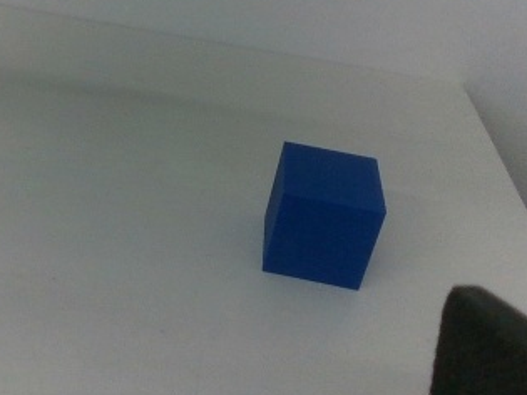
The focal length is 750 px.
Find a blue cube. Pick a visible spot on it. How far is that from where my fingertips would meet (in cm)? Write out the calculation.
Where the fingertips would meet: at (201, 350), depth: about 11.9 cm
Blue cube: at (327, 200), depth: about 35.6 cm
Ahead = object depth - fingertip depth = 35.6 - 11.9 = 23.7 cm
Right of the fingertips: about 7.4 cm
Down from the fingertips: about -0.7 cm
Straight-line distance = sqrt(ahead^2 + right^2 + down^2) = sqrt(23.7^2 + 7.4^2 + (-0.7)^2) = 24.8 cm
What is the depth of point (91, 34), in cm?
61.2
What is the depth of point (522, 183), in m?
0.663
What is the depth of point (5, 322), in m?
0.331
